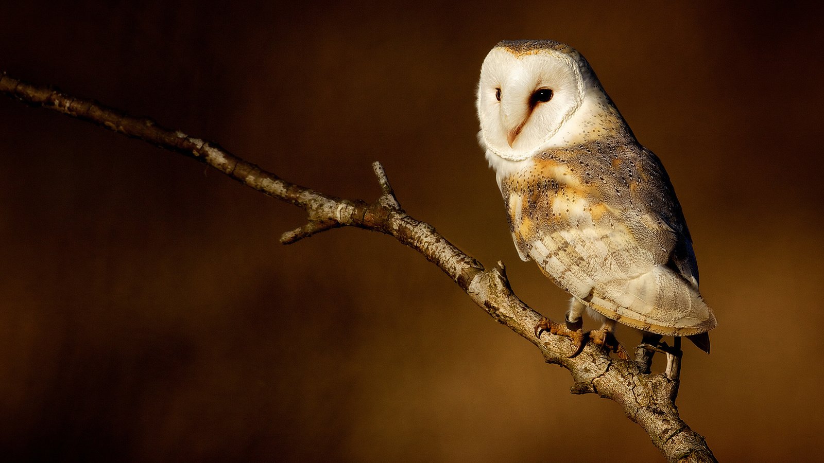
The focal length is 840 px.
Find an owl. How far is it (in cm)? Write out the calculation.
Pixel: (588, 196)
Edge pixels: (499, 43), (707, 352)
Size in the image = sqrt((707 - 499)**2 + (352 - 43)**2) = 372 px
Physical size ~ 29.0 cm
Distance from the camera = focal length * physical size / size in the image = 840 * 29.0 / 372 = 65.5 cm
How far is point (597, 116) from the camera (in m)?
0.685
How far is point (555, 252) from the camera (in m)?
0.652
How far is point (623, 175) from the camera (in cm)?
65.9
